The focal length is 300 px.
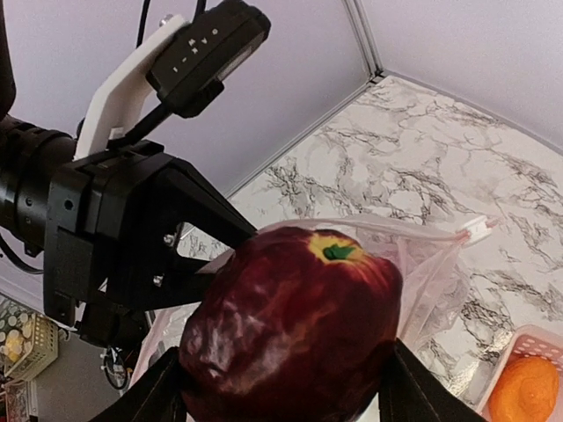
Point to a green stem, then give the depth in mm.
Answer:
(337,252), 85 mm

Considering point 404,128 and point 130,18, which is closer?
point 130,18

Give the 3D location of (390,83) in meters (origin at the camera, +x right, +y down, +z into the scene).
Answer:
(0.255, -0.274, 0.597)

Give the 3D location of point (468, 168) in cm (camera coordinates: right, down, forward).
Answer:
(30.1, -6.3, 40.2)

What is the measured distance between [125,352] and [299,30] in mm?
709

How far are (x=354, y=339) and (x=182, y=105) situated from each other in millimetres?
101

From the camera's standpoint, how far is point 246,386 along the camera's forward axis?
0.071 meters

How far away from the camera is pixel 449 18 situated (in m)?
0.387

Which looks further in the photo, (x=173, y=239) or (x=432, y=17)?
(x=432, y=17)

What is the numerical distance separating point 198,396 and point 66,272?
0.210 feet

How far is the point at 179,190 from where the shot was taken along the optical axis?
0.380 feet

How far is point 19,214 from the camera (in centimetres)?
10.5

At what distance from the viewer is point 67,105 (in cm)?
41.9

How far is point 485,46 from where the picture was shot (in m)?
0.367

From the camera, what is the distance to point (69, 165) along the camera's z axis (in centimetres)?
8.9

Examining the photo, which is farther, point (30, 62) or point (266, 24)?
point (30, 62)

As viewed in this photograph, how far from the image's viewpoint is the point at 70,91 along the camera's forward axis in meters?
0.412

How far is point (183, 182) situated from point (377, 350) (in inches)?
3.84
